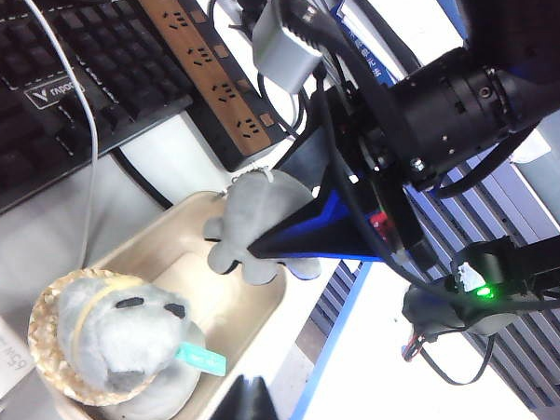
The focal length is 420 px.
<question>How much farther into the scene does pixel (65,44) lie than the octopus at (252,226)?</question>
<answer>~73 mm</answer>
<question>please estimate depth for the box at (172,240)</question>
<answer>~343 mm</answer>
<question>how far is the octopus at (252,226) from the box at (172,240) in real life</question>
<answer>~119 mm</answer>
